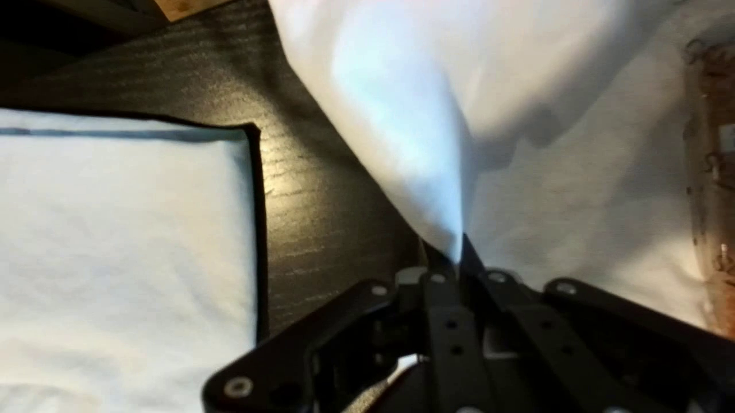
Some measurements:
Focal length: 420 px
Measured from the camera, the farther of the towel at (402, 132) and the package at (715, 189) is the package.
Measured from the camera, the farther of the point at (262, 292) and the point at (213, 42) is the point at (262, 292).
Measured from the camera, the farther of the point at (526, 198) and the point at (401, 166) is the point at (526, 198).
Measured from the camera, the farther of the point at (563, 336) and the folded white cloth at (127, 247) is the folded white cloth at (127, 247).
